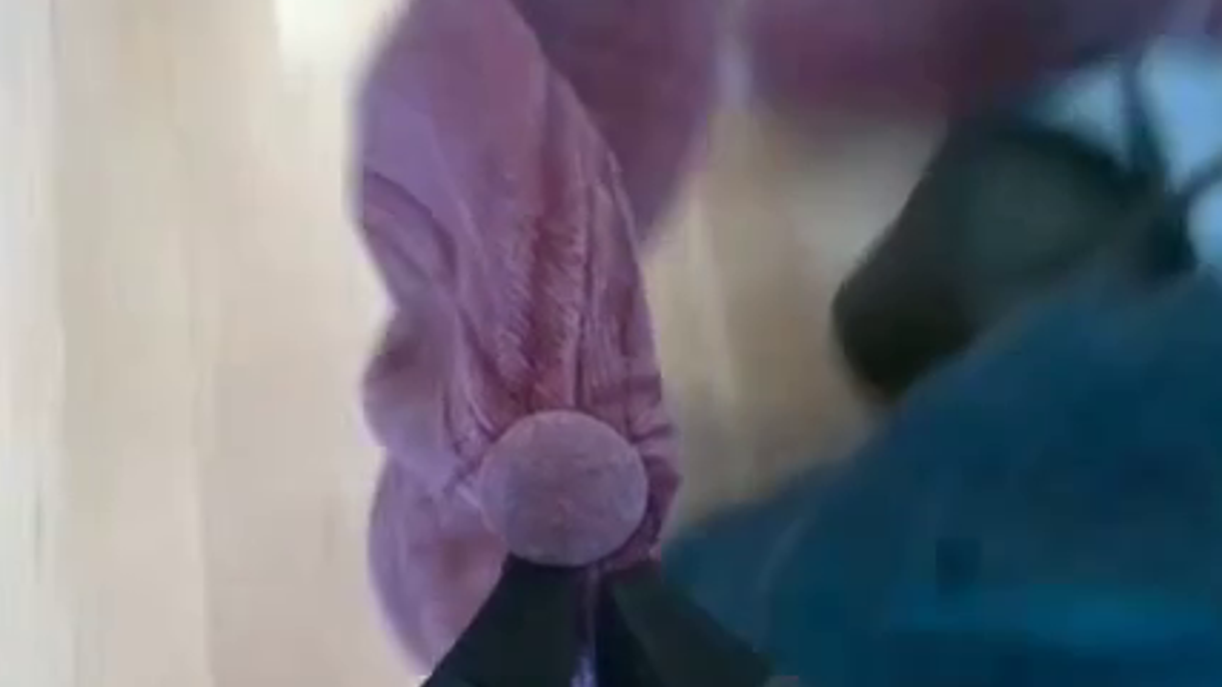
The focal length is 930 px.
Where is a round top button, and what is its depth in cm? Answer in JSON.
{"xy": [562, 488], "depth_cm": 10.4}
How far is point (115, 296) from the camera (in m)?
0.360
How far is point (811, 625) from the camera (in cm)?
27.1
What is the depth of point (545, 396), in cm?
11.5
